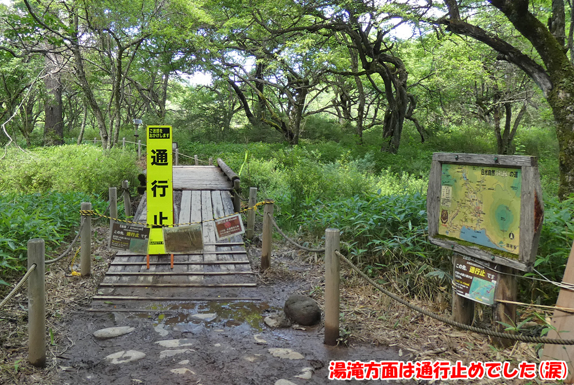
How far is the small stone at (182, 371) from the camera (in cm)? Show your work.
Edges: (170, 371), (192, 371)
Real size ≈ 18.7 cm
Size in pixels = 192 − 170 = 22 px
Focal length ≈ 390 px
Depth = focal length × real size ÷ size in pixels = 390 × 18.7 ÷ 22 = 331.5 cm
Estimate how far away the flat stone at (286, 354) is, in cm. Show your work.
Edges: (268, 352), (302, 355)
Real size ≈ 31.0 cm
Size in pixels = √((302 − 268)² + (355 − 352)²) = 34 px
Depth = focal length × real size ÷ size in pixels = 390 × 31.0 ÷ 34 = 355.6 cm
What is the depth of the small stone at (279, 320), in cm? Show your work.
Edges: (264, 321), (290, 321)
Real size ≈ 28.0 cm
Size in pixels = 290 − 264 = 26 px
Depth = focal length × real size ÷ size in pixels = 390 × 28.0 ÷ 26 = 420.0 cm
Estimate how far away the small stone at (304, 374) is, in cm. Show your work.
Edges: (293, 376), (311, 376)
Real size ≈ 14.6 cm
Size in pixels = 311 − 293 = 18 px
Depth = focal length × real size ÷ size in pixels = 390 × 14.6 ÷ 18 = 316.3 cm
